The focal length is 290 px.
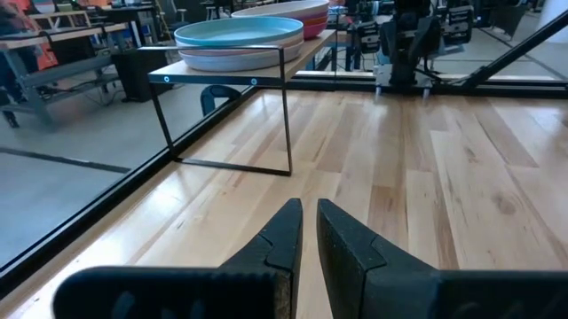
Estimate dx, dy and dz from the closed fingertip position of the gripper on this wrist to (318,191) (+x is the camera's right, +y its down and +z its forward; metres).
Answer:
(0.033, 0.021, 0.277)

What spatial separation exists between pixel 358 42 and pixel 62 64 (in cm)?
389.6

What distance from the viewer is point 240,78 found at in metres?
0.352

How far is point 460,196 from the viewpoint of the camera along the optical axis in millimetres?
358

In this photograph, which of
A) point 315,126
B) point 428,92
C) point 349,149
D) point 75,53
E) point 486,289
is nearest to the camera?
point 486,289

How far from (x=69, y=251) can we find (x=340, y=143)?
15.87 inches

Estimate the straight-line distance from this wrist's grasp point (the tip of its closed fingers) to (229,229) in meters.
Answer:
0.245

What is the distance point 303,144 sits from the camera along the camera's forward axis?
0.503 meters

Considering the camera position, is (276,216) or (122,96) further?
(122,96)

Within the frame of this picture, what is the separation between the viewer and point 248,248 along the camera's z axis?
67 mm

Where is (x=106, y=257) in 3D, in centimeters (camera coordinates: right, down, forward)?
(-19.4, 10.4, 30.9)

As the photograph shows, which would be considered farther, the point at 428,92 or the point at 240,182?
the point at 428,92

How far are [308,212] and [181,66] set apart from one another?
0.274 metres

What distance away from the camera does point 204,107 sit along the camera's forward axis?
2.275 ft

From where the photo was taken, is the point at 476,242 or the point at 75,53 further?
the point at 75,53

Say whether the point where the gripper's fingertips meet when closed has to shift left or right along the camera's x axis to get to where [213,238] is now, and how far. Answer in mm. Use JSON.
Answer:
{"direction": "left", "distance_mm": 92}

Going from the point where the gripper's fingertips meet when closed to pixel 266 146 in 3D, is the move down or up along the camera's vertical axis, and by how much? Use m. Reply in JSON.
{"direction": "up", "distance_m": 0.046}

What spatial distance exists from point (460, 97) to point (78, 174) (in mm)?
2486

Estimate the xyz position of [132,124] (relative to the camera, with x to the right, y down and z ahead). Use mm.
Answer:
(-1555, -382, 2901)

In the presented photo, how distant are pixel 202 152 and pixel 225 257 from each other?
244mm

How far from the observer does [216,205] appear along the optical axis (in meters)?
0.375

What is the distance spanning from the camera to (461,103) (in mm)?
621

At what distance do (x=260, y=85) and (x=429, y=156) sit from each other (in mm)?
284

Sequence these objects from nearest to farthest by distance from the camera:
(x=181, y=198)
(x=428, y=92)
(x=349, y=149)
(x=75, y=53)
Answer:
(x=181, y=198) → (x=349, y=149) → (x=428, y=92) → (x=75, y=53)

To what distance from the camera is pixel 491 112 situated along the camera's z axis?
56.9 centimetres

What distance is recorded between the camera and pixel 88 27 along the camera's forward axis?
3204 millimetres

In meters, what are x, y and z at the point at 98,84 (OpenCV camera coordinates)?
(-2.353, -0.977, 3.585)
